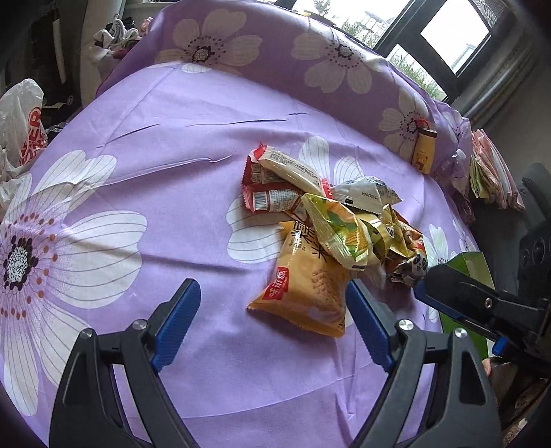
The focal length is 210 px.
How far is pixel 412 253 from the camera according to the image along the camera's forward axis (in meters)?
0.201

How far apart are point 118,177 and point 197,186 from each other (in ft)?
0.251

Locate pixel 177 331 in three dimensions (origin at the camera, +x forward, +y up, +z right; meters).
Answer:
(0.081, -0.049, -0.046)

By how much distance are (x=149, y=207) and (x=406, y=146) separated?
2.149 ft

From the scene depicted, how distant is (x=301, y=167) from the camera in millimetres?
218

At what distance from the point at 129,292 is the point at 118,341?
0.068 meters

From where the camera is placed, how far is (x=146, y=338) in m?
0.063

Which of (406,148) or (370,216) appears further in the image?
(406,148)

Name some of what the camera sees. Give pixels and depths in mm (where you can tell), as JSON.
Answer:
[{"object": "yellow-green packet", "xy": [341, 234], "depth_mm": 161}, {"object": "purple flowered sheet", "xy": [179, 114], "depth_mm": 211}, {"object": "white plastic bag", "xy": [21, 121]}, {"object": "yellow bottle", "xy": [424, 152], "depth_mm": 486}, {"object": "panda packet", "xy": [412, 262], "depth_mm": 196}, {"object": "silver packet", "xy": [365, 195], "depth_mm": 219}]

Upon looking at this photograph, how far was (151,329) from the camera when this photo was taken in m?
0.068

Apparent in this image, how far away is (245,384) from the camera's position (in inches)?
4.52

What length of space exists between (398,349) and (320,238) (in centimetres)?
11.7

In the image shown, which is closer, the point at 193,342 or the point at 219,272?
the point at 193,342

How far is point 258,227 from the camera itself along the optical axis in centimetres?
19.0

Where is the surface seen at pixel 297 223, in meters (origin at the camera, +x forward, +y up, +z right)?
(0.184, 0.002, 0.018)

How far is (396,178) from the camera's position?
38.6 cm

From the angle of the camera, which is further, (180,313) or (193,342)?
(193,342)

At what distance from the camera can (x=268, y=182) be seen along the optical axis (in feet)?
0.670
